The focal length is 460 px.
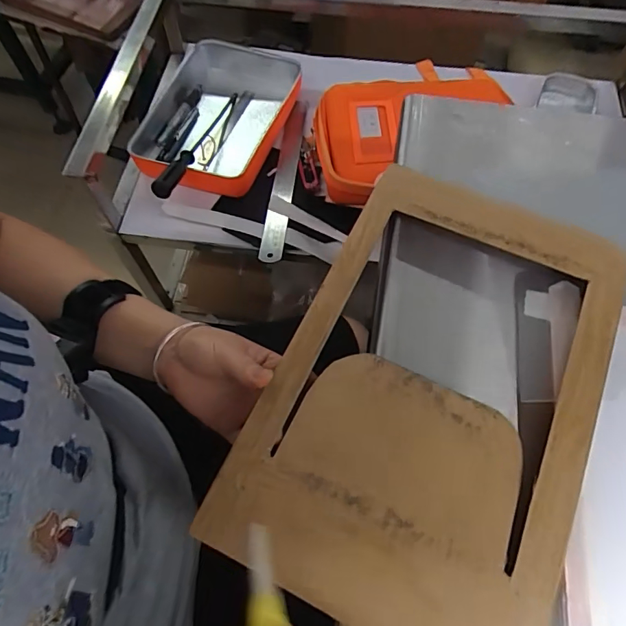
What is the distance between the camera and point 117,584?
0.33 meters

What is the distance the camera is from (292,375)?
315 millimetres

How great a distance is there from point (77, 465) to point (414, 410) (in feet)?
0.70

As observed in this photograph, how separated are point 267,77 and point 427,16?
281 millimetres

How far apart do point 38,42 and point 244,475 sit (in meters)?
1.84

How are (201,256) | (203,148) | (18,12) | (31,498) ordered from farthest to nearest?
1. (18,12)
2. (201,256)
3. (203,148)
4. (31,498)

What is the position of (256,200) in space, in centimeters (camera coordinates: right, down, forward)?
(-8.4, -16.6, 68.1)

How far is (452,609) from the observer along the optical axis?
25.5 centimetres

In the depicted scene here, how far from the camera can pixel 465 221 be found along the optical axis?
371 millimetres

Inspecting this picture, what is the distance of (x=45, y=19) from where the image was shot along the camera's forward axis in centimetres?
122.0

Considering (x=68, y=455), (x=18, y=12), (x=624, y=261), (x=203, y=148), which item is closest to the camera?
(x=68, y=455)

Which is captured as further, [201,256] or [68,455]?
[201,256]

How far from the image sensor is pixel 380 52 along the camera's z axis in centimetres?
81.9

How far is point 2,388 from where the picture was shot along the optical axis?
0.792ft

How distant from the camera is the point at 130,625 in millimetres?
334

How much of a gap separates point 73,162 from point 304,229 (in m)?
0.30

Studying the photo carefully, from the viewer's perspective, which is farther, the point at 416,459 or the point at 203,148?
the point at 203,148

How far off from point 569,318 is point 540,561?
174 millimetres

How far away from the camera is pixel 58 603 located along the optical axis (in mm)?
235

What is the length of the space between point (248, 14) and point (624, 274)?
0.77 meters

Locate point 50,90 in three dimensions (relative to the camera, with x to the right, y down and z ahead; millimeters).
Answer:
(-973, -825, 1708)

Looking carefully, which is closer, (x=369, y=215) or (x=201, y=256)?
(x=369, y=215)

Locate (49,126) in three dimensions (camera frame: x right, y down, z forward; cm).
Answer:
(-103.5, -73.3, 181.2)
